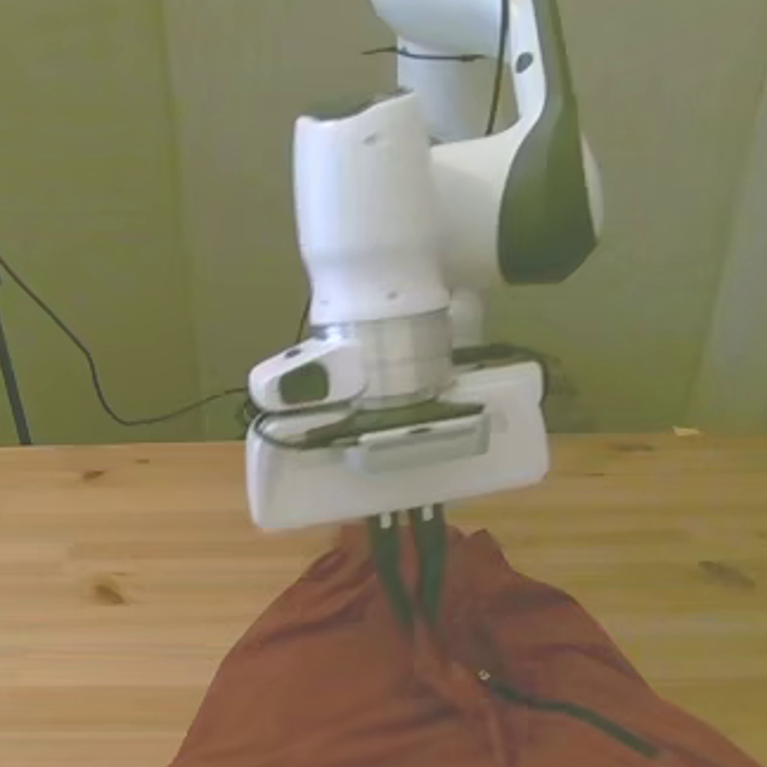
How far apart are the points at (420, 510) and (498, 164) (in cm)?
22.4
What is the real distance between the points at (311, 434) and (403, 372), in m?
0.072
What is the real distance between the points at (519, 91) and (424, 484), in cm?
27.0
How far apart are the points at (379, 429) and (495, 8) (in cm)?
31.1
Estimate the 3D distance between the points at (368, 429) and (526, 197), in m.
0.172
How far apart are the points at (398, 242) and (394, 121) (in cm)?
6.6
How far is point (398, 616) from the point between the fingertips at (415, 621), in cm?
2.1
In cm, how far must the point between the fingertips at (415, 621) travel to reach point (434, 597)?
2.6
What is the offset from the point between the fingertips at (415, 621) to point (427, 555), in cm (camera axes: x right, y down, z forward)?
0.5, -4.8, -2.4
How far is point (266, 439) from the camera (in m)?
0.571
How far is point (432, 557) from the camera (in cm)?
62.4
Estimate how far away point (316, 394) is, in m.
0.559
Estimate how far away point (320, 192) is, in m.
0.535
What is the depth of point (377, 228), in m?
0.529
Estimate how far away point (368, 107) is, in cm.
51.9
